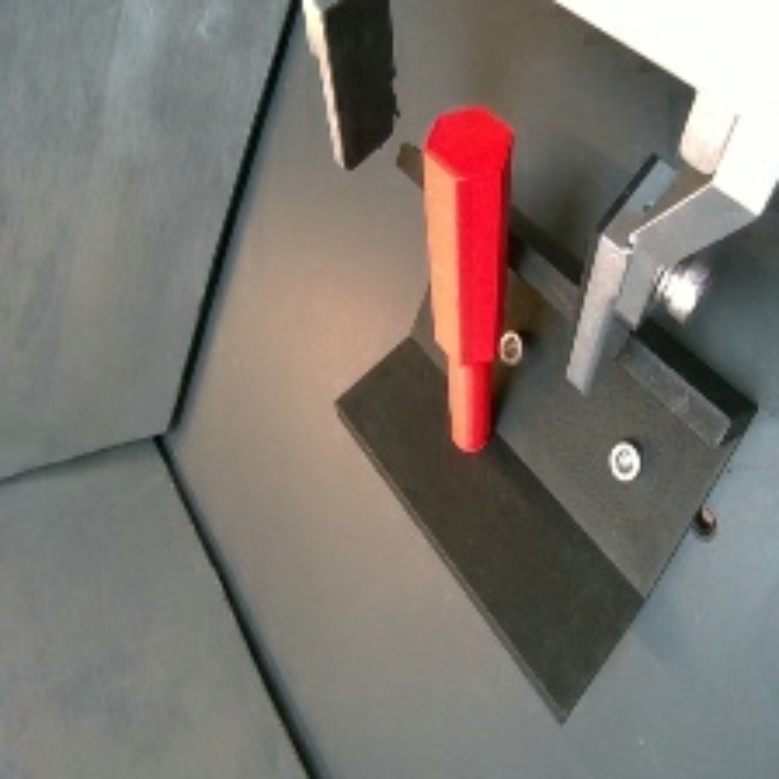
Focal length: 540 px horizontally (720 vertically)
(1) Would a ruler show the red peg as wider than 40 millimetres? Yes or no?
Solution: No
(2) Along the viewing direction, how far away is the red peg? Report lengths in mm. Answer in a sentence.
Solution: The camera is 129 millimetres from the red peg.
